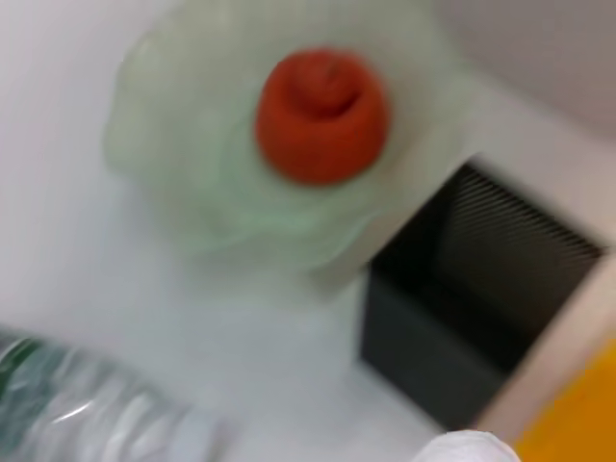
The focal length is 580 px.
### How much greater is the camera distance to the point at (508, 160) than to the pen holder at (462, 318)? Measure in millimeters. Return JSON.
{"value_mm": 54}

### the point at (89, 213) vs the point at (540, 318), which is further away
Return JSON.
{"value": "point at (89, 213)"}

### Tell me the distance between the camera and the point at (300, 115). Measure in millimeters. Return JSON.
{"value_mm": 349}

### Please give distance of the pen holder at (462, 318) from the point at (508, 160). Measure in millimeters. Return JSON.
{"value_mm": 119}

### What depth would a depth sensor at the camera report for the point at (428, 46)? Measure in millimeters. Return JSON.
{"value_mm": 377}

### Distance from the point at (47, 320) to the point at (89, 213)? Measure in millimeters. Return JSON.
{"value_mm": 75}

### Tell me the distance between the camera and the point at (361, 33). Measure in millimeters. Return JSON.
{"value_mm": 394}

